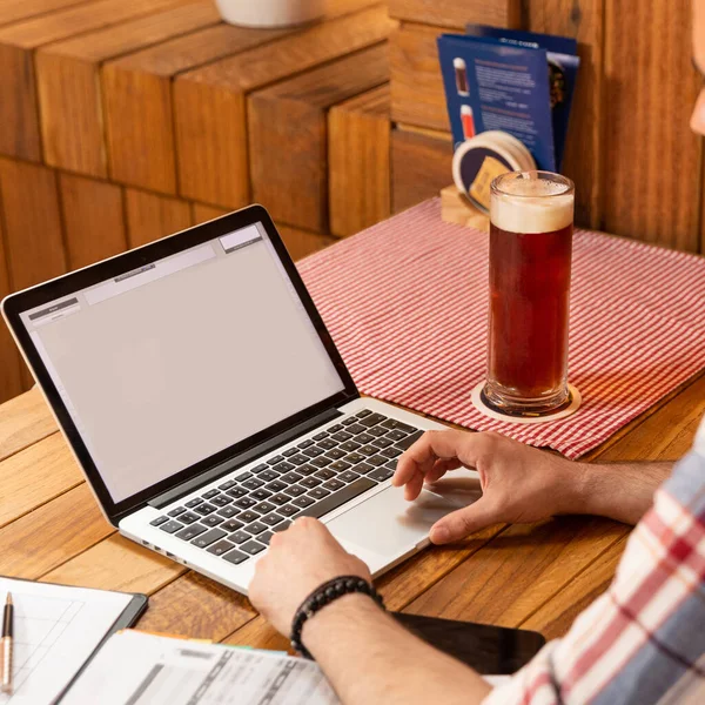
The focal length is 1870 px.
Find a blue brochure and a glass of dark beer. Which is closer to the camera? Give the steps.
Blue brochure: pixel (510, 87), depth ≈ 195.6 cm
Glass of dark beer: pixel (529, 294), depth ≈ 159.7 cm
Depths: 159.7 < 195.6
Answer: glass of dark beer
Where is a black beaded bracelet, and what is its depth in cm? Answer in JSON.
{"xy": [326, 599], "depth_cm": 130.9}
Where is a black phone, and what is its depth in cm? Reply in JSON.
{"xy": [477, 643], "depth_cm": 132.8}
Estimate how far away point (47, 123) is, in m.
2.553
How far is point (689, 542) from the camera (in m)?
1.121
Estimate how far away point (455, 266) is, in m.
1.958
